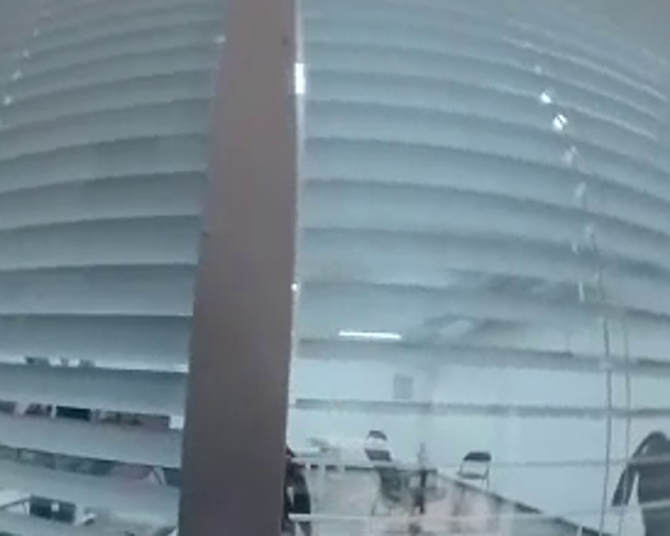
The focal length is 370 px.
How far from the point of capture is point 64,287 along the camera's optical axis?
13.4cm

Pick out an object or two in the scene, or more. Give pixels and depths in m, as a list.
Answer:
- pale round wand [238,233]: 0.126 m

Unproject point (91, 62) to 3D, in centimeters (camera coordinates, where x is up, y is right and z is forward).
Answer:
(13.2, -13.2, 18.5)

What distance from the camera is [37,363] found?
0.121 metres

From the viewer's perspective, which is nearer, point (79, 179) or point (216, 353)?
point (216, 353)

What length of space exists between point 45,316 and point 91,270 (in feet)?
0.100

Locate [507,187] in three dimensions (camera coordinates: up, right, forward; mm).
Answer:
(36, 75, 168)

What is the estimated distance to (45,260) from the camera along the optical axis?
138 mm

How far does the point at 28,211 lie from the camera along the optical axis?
0.481 ft

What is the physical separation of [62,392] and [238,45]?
170 mm

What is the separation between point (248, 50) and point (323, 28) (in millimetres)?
50

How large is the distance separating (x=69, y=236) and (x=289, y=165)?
10.4cm

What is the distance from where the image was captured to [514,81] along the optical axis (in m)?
0.194

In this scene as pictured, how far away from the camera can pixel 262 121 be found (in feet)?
0.469

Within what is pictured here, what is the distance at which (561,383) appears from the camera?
14.4 centimetres

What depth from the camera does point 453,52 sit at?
0.636ft

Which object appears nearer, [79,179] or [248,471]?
[248,471]
